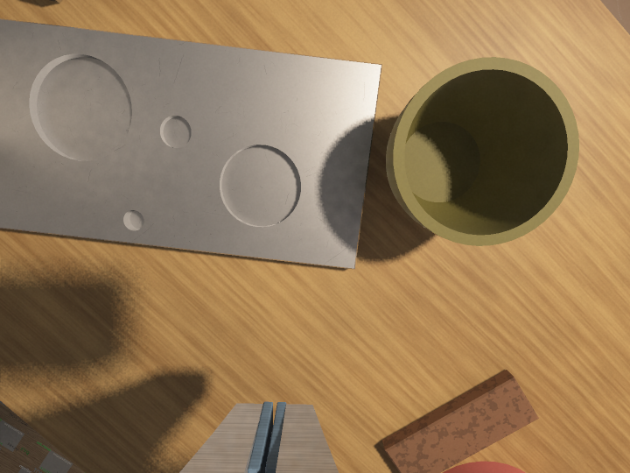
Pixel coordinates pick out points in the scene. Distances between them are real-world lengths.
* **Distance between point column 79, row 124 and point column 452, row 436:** 0.219 m
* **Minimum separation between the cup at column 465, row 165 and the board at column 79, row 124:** 0.008 m
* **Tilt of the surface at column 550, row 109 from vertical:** 1 deg
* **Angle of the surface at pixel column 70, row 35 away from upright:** 90 deg
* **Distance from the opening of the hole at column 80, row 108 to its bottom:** 0.004 m
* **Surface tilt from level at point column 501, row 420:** 0 deg
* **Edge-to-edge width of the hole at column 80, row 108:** 0.043 m
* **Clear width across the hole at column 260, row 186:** 0.035 m
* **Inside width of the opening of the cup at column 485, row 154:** 0.051 m
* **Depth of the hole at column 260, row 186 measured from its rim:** 0.004 m
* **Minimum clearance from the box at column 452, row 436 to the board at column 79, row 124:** 0.082 m
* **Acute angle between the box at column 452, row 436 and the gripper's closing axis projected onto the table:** 33 deg
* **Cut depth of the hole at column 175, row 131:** 0.003 m
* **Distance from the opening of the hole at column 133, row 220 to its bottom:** 0.006 m
